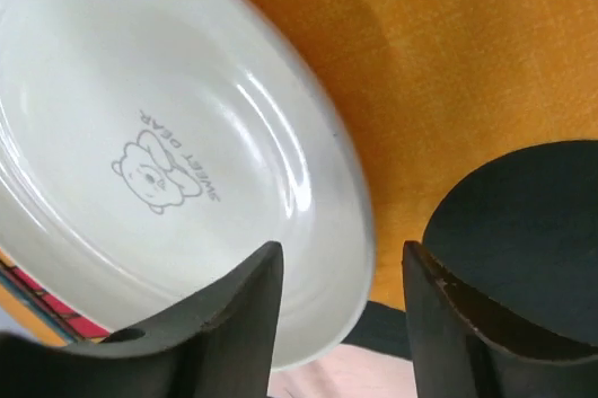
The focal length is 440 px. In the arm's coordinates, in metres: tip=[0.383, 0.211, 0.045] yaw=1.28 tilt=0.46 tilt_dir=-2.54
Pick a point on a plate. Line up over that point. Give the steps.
Plate: pixel (168, 139)
Going straight down, the gripper lands at: (350, 233)
Gap right in the image ≈ -0.079 m
Gap up in the image ≈ 0.018 m
Image right, in the arm's axes = (cos(yaw), sin(yaw)) = (cos(1.28), sin(1.28)) = (0.287, 0.958)
Image up, in the arm's axes = (-sin(yaw), cos(yaw)) = (-0.958, 0.287)
Move = gap right × image right + gap up × image up = -0.079 × (0.287, 0.958) + 0.018 × (-0.958, 0.287) = (-0.040, -0.071) m
Target = tip + move = (0.383, 0.211) + (-0.040, -0.071) = (0.343, 0.140) m
Distance to move = √((-0.040)² + (-0.071)²) = 0.081 m
Lined up already (within 0.02 m)? 0.081 ≥ 0.02, so no
